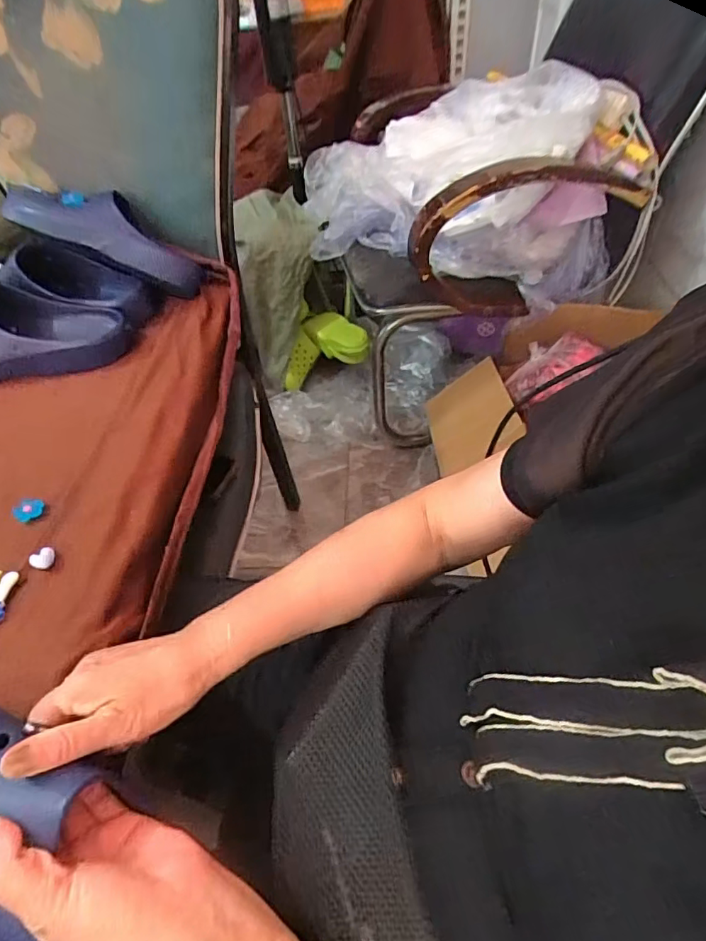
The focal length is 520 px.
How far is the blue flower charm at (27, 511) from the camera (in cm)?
46.8
